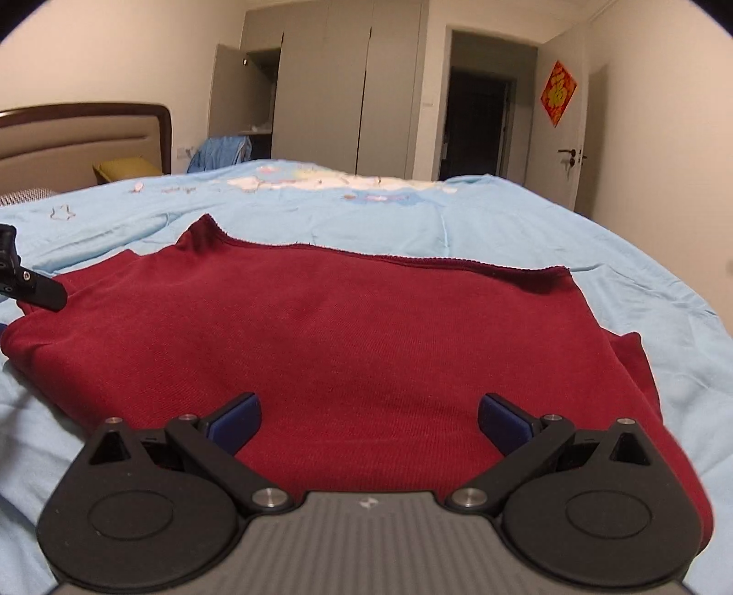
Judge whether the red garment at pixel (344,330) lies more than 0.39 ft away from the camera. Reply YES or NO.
YES.
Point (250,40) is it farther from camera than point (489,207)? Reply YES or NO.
YES.
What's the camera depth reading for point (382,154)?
9 ft.
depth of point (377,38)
7 ft.
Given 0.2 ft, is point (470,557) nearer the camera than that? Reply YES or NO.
YES.
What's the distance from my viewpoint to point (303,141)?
9 ft.
